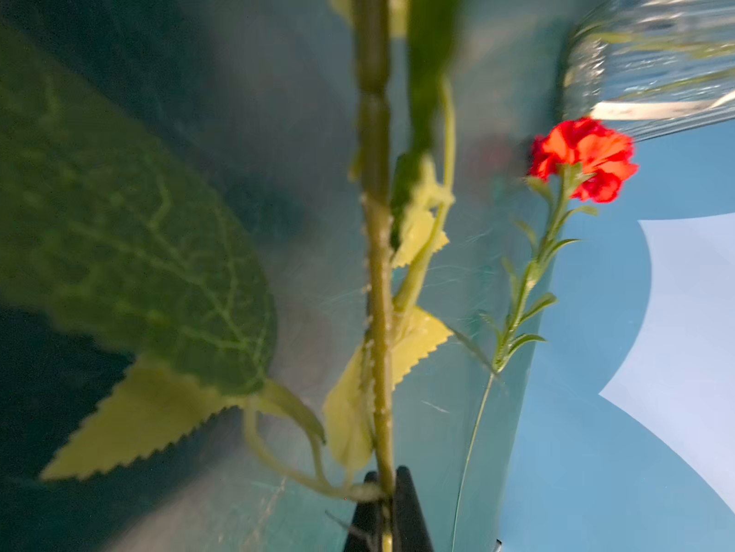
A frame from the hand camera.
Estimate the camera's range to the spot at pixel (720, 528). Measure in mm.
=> It's about 269 millimeters away.
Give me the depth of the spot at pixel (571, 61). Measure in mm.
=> Maybe 247 millimeters.
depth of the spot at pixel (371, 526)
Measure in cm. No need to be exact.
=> 7 centimeters or so.
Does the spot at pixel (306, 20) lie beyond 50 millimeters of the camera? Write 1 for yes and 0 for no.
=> 1
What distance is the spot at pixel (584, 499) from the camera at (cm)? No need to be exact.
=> Approximately 34 centimeters.
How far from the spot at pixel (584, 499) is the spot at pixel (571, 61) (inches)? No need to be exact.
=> About 17 inches.
